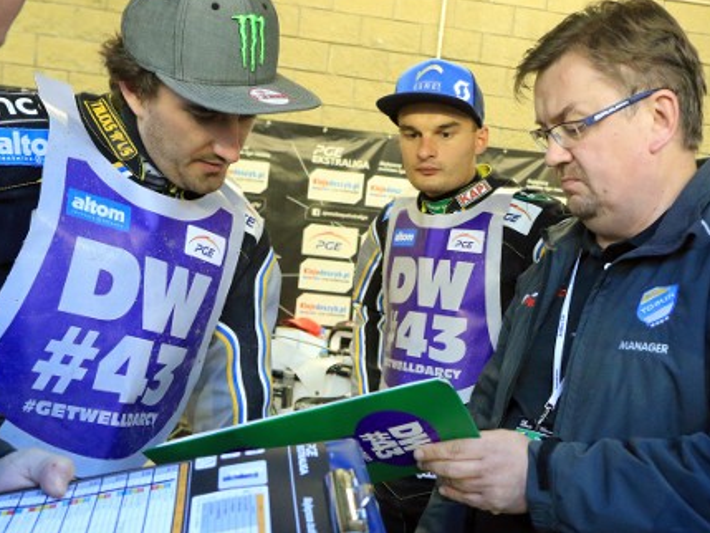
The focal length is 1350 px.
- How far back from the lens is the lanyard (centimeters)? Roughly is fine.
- 181 centimetres.
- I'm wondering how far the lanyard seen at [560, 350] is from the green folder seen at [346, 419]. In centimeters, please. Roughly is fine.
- 36 centimetres.
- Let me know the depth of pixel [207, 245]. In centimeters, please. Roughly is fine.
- 214 centimetres.
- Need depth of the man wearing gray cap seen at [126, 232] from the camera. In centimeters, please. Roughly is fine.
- 207 centimetres.
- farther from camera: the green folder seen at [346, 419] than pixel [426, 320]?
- No.
